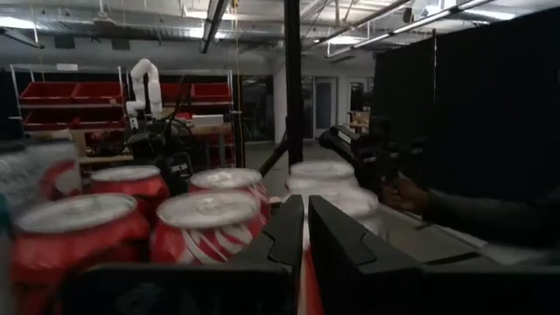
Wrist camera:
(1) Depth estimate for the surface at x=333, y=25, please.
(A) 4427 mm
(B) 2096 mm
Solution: (A) 4427 mm
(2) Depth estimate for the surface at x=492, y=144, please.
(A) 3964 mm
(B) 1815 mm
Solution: (B) 1815 mm
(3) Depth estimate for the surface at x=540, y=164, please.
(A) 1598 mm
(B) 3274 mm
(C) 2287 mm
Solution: (A) 1598 mm
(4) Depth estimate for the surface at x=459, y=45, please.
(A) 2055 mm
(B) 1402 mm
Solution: (A) 2055 mm
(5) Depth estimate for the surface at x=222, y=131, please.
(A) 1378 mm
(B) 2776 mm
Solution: (B) 2776 mm
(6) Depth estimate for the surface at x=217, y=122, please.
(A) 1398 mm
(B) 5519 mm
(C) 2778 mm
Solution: (C) 2778 mm
